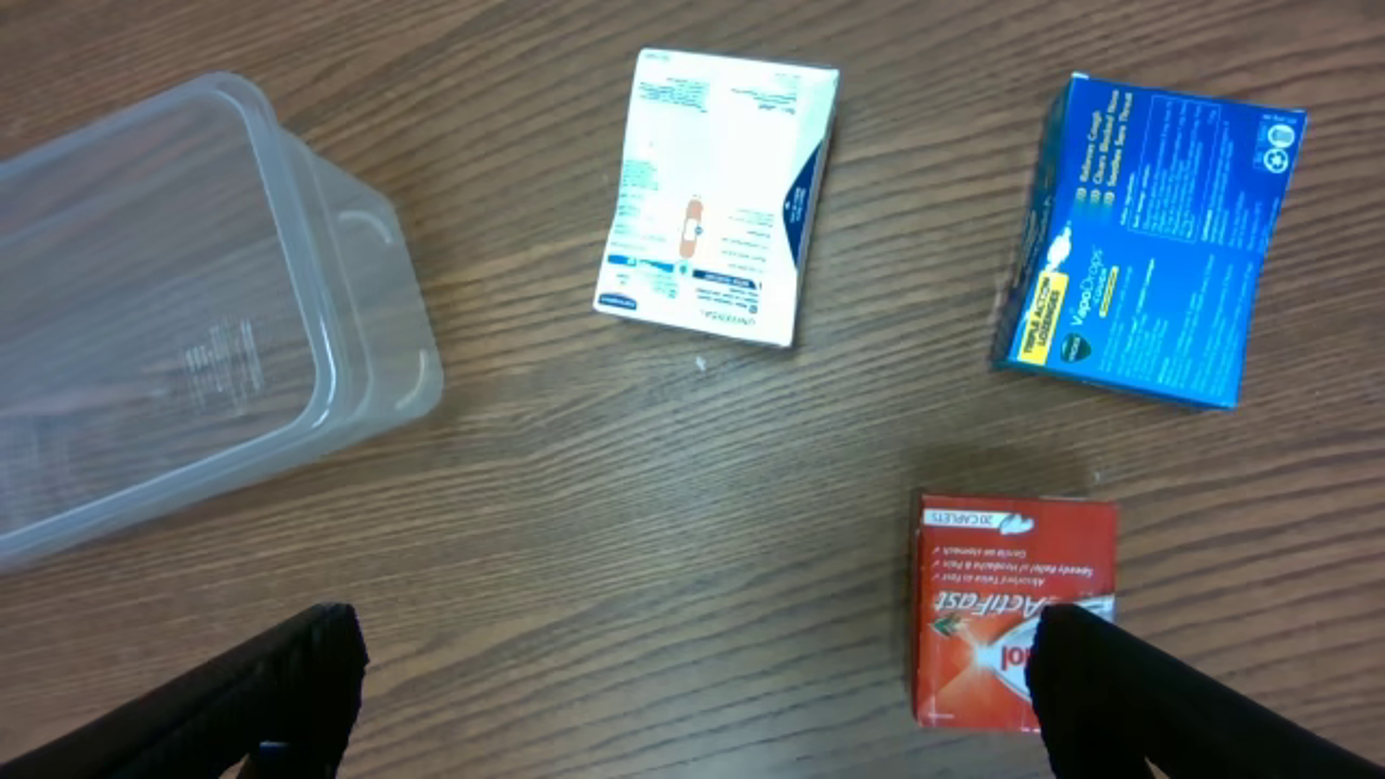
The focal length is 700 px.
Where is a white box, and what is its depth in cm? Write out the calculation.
Pixel: (728, 128)
Opposite edges: (692, 328), (739, 59)
Apparent size = sqrt((739 - 692)**2 + (328 - 59)**2) = 273 px
True size ~ 10.8 cm
Distance from the camera = focal length * true size / apparent size = 700 * 10.8 / 273 = 27.7 cm
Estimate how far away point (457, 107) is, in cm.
33.8
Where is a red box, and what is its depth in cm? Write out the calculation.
Pixel: (1018, 555)
Opposite edges: (1010, 730), (1017, 501)
Apparent size = sqrt((1017 - 1010)**2 + (730 - 501)**2) = 229 px
True size ~ 8.5 cm
Distance from the camera = focal length * true size / apparent size = 700 * 8.5 / 229 = 26.0 cm
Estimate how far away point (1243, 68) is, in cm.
28.4
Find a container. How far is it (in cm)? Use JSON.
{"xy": [219, 349], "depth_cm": 35.1}
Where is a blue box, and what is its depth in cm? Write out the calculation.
Pixel: (1165, 163)
Opposite edges: (1114, 388), (1183, 95)
Apparent size = sqrt((1183 - 1114)**2 + (388 - 95)**2) = 301 px
True size ~ 11.3 cm
Distance from the camera = focal length * true size / apparent size = 700 * 11.3 / 301 = 26.3 cm
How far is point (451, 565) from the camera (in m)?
0.328
